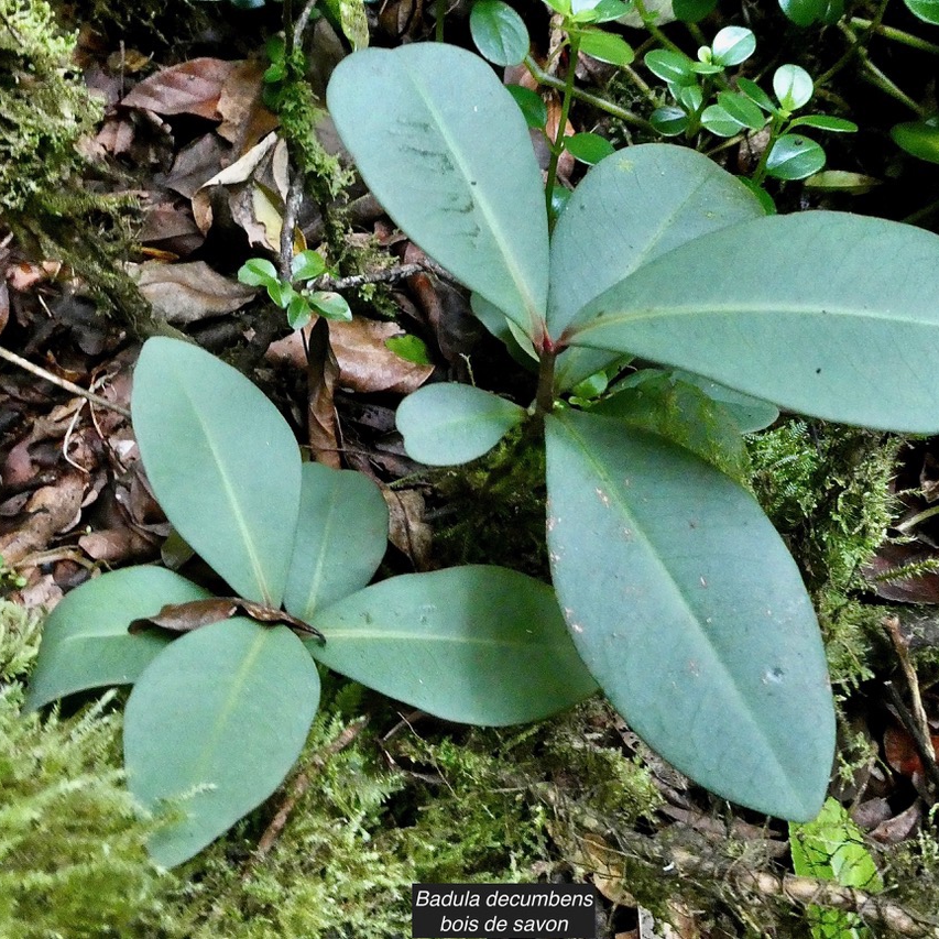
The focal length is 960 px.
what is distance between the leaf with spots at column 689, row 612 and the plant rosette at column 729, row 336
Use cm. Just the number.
7.5
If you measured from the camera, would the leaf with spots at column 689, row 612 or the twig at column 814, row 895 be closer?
leaf with spots
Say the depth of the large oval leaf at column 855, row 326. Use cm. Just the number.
25.5
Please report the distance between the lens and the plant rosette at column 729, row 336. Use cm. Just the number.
25.8
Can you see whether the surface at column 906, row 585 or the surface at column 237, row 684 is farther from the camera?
surface at column 906, row 585
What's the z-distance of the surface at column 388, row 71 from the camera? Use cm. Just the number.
28.7
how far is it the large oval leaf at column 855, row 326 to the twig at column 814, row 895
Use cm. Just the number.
18.2
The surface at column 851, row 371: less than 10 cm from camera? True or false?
False
